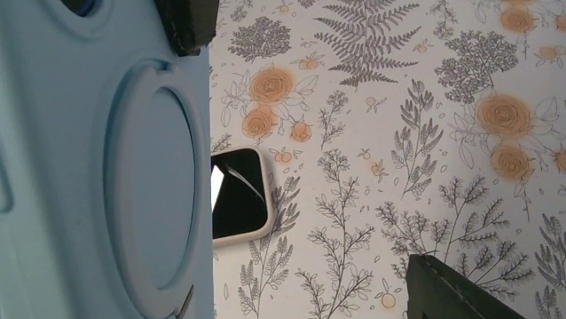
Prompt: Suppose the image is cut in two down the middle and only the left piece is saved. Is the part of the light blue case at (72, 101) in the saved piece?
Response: Yes

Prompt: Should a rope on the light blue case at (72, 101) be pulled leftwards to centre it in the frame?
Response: No

